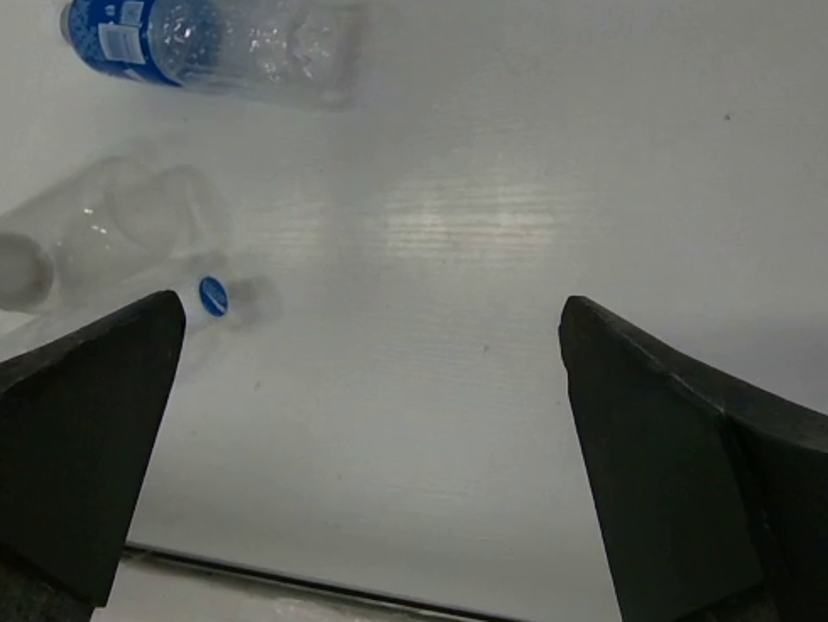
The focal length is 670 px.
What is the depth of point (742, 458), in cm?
7.1
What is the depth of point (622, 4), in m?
0.33
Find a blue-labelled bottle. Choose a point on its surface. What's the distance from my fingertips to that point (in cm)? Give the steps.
Where the fingertips would meet: pixel (367, 311), depth: about 14.9 cm
Blue-labelled bottle: pixel (201, 38), depth: about 38.9 cm
Ahead = object depth - fingertip depth = 38.9 - 14.9 = 24.0 cm
Right of the fingertips: about -10.7 cm
Down from the fingertips: about -13.0 cm
Total distance = sqrt(ahead^2 + right^2 + down^2) = sqrt(24.0^2 + (-10.7)^2 + (-13.0)^2) = 29.3 cm
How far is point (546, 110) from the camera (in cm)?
34.0
